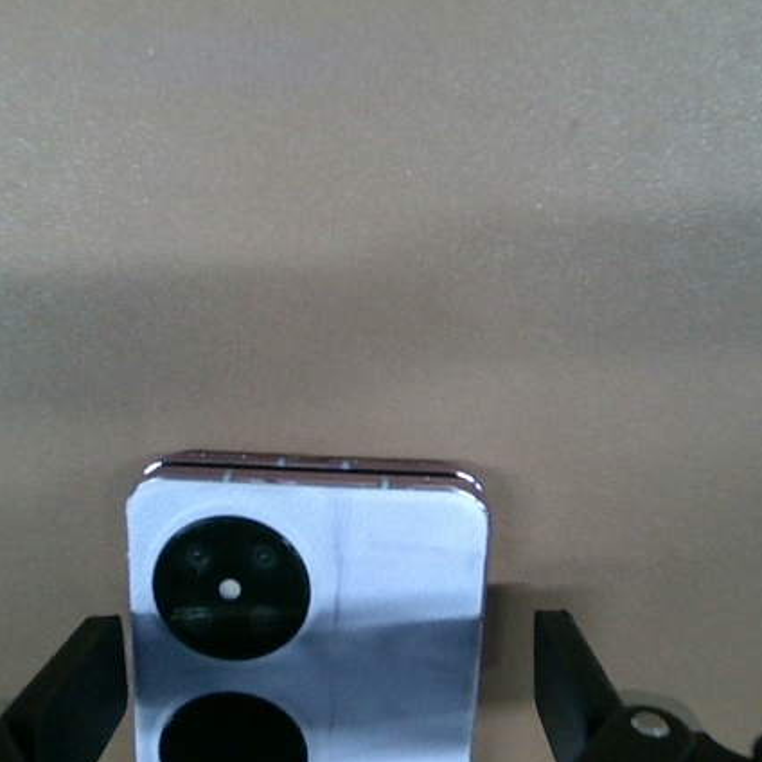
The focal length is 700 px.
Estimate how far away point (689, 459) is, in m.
0.15
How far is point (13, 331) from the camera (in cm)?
14.8
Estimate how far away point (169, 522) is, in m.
0.14
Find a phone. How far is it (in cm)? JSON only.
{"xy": [306, 592], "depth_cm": 13.8}
